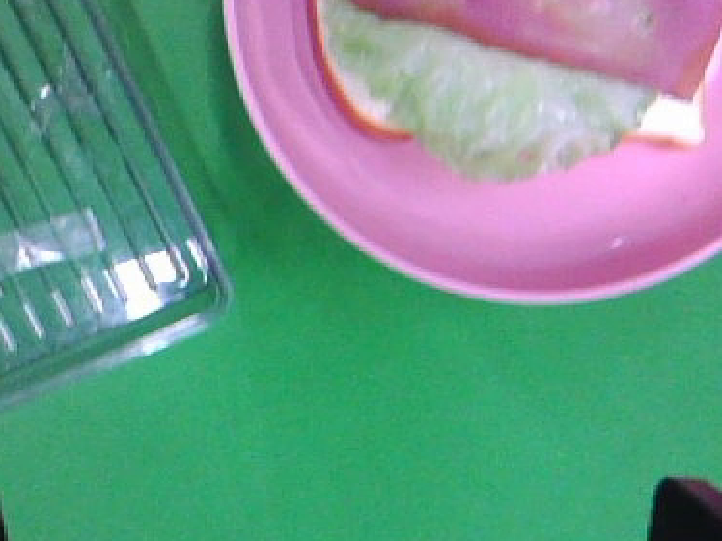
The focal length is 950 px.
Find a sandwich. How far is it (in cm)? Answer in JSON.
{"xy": [518, 26], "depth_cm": 30.8}
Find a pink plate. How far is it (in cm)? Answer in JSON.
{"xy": [639, 213], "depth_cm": 34.1}
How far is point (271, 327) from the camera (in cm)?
34.9
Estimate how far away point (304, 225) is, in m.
0.34
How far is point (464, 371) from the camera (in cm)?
35.6
